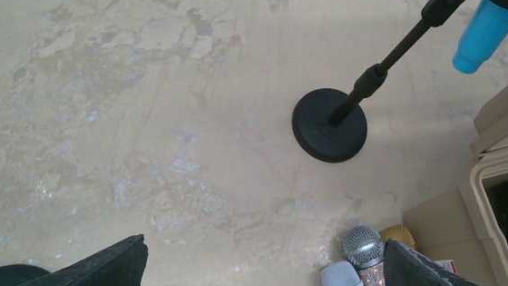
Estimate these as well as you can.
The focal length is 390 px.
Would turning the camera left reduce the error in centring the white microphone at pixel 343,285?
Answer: No
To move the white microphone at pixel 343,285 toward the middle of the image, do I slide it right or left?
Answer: Left
